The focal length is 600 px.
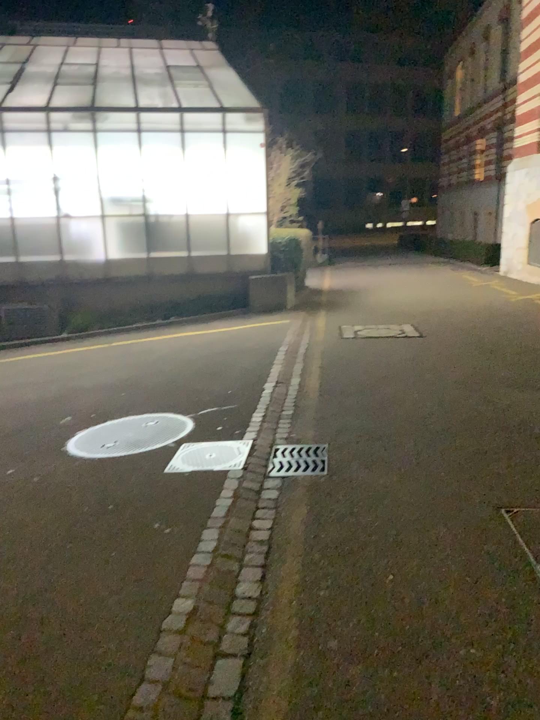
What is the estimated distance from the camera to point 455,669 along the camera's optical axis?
204 centimetres

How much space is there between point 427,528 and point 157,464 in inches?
72.1

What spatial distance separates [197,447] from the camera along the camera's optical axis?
13.9 feet

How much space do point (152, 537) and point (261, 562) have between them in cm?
59

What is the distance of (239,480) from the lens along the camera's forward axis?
3645mm

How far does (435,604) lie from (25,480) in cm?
271

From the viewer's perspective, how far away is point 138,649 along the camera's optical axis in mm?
2172

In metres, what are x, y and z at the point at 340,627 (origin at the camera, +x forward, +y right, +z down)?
(2.28, 0.27, 1.04)

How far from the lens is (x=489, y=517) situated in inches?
120

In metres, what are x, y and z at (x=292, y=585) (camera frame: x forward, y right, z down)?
(2.56, 0.10, 0.99)

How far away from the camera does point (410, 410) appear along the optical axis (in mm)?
4801

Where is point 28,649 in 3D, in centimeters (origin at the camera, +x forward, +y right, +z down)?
(221, -89, 109)

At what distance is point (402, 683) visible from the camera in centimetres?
199

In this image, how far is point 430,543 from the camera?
2.85 metres

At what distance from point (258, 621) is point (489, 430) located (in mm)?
2631

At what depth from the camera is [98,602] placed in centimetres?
247

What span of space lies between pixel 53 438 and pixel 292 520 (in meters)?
2.44
